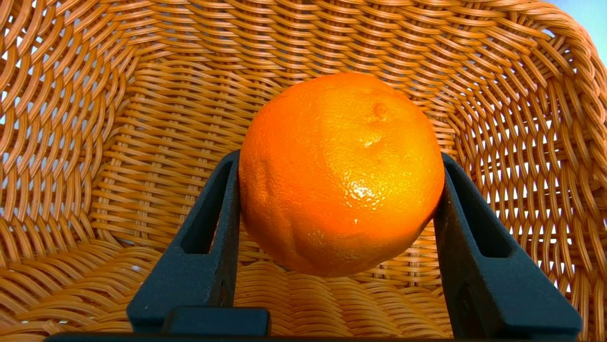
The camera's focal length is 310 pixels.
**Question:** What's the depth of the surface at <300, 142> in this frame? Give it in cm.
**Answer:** I'd estimate 8.8 cm.

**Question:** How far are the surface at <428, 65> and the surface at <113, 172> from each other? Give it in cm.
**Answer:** Somewhere around 20.6 cm.

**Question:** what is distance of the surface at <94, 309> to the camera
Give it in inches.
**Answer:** Estimated at 4.5 in.

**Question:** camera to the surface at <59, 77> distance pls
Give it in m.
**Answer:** The depth is 0.154 m.

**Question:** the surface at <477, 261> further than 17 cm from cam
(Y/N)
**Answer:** N

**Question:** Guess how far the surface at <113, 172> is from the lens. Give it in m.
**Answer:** About 0.180 m.

